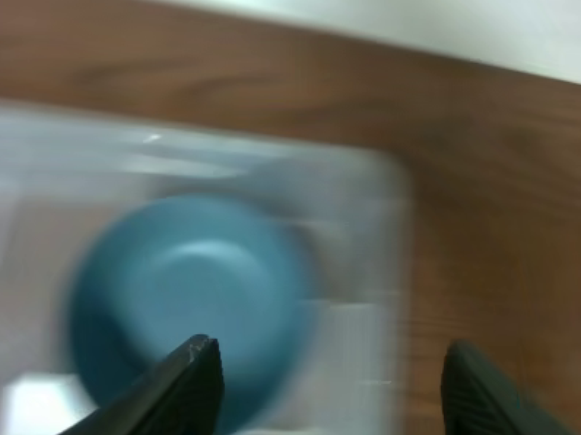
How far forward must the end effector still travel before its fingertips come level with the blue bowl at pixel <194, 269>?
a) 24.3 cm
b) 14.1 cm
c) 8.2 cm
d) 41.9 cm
a) 24.3 cm
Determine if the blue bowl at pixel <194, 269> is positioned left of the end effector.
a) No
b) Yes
b) Yes
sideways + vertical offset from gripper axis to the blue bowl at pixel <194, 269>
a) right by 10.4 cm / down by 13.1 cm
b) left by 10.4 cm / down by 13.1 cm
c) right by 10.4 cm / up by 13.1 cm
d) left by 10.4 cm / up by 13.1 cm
b) left by 10.4 cm / down by 13.1 cm
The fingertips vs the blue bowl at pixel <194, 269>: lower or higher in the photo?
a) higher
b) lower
b) lower
